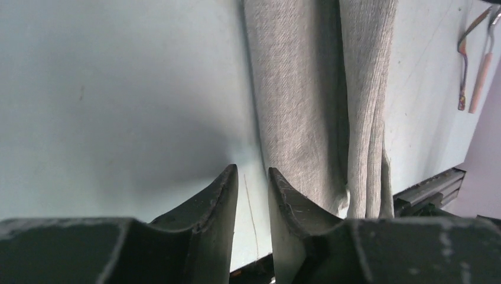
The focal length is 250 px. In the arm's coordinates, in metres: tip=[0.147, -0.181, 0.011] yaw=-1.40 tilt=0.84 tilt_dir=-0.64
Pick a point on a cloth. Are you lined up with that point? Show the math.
Cloth: pixel (321, 84)
Spot straight below the gripper: (240, 168)
Error right in the picture ~ 0.068 m
Error up in the picture ~ 0.046 m
Picture right, in the arm's axes = (cos(yaw), sin(yaw)) = (cos(-1.40), sin(-1.40)) = (0.170, -0.985)
Picture up, in the arm's axes = (-sin(yaw), cos(yaw)) = (0.985, 0.170)
Move = error right * picture right + error up * picture up = 0.068 * (0.170, -0.985) + 0.046 * (0.985, 0.170) = (0.057, -0.059) m
New position = tip + move = (0.147, -0.181) + (0.057, -0.059) = (0.204, -0.240) m
Length of the move = sqrt(0.057**2 + (-0.059)**2) = 0.082 m
Lined up (within 0.02 m)? 0.082 >= 0.02, so no
